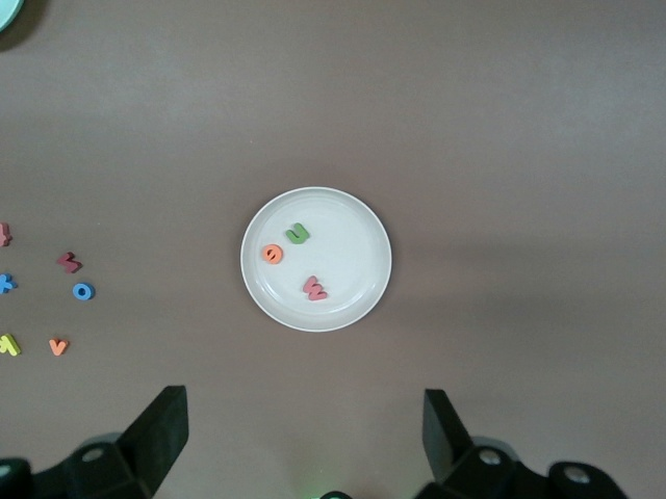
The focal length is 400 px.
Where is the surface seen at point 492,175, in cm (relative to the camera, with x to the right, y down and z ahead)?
(20.7, -10.0, 52.8)

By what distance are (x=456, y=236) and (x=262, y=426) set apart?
1.345 ft

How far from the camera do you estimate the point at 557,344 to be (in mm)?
584

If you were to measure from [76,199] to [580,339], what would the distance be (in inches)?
28.89

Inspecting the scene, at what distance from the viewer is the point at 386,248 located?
0.530m

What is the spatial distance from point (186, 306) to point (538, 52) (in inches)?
22.49

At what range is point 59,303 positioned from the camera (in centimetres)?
57.3

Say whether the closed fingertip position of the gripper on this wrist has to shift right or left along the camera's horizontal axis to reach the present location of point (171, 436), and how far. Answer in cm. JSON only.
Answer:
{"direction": "left", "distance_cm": 4.5}

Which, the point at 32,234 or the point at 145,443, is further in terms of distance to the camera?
the point at 32,234

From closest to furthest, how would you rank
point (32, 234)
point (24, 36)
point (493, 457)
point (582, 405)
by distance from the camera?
point (493, 457)
point (24, 36)
point (32, 234)
point (582, 405)

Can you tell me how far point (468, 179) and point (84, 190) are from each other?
20.13 inches

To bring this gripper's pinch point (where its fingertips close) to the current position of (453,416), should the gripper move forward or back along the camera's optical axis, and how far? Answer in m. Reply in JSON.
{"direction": "back", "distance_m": 0.038}

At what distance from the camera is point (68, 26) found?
488 millimetres

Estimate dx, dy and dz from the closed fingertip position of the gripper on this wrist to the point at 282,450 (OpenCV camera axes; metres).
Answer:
(-0.073, 0.256, 0.468)

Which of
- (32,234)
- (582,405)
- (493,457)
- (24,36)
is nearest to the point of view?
(493,457)

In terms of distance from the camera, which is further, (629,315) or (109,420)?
(109,420)

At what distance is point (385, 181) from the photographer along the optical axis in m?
0.530

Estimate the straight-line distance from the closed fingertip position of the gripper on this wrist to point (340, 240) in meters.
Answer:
0.388

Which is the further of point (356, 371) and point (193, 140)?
point (356, 371)

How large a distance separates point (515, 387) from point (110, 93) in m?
0.694

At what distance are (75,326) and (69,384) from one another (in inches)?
3.85

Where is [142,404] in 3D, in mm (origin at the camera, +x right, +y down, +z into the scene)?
(-298, 237, 615)

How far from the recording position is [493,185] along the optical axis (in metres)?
0.531

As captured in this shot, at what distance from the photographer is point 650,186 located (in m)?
0.530

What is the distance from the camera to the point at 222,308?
1.887 feet

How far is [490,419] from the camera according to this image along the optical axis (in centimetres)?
61.4

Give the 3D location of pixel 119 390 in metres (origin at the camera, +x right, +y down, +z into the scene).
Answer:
(-0.330, 0.212, 0.608)
